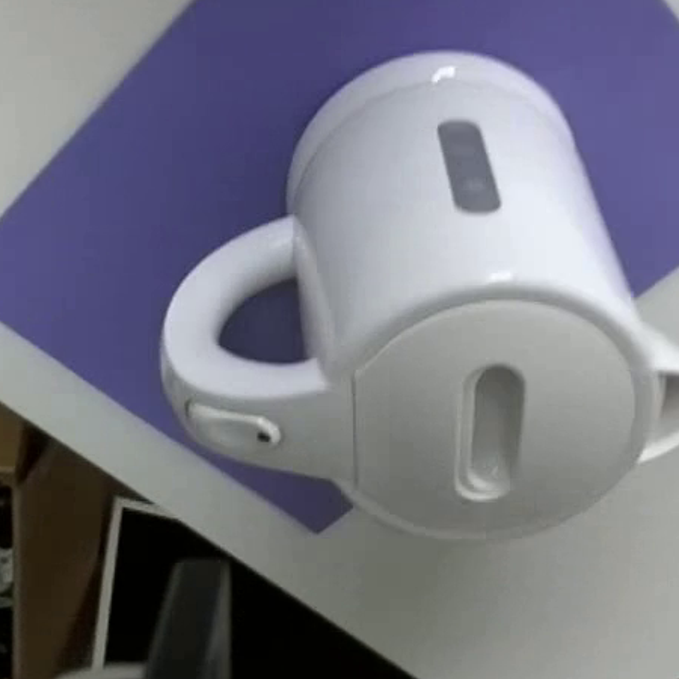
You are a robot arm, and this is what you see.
Input: If I tell you to grab whichever is farther left in the image, which do you take, the oval button seen at (233, 426) or the kettle?
Output: the oval button
Input: To have a horizontal scan of the image reach the oval button seen at (233, 426) before the kettle, should it begin at the right or left edge?
Output: left
Input: With y measured downward from the top of the image, whose center has the higher y number, the kettle or the oval button seen at (233, 426)?
Output: the oval button
